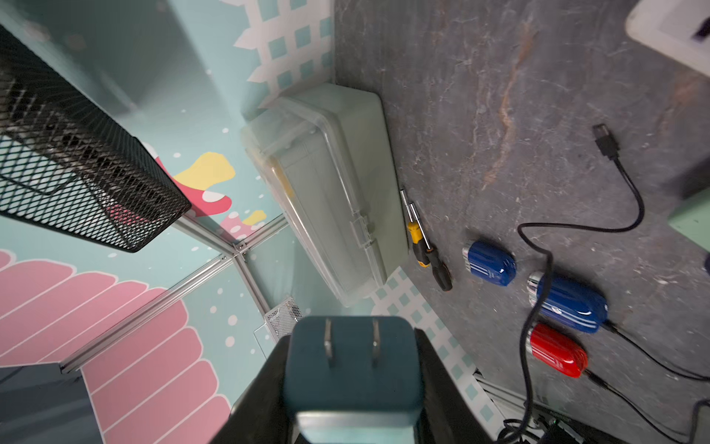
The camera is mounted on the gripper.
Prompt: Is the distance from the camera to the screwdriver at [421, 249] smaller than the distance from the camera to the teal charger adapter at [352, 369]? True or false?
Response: false

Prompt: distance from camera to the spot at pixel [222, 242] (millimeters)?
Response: about 745 mm

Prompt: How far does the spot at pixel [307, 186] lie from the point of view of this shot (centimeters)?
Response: about 40.2 cm

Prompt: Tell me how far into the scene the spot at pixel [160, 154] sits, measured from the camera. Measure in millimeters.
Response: about 446 mm

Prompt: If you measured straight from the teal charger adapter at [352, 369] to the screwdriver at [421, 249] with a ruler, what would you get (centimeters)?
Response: about 48.5 cm

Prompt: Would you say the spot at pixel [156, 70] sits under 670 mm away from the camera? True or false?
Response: true

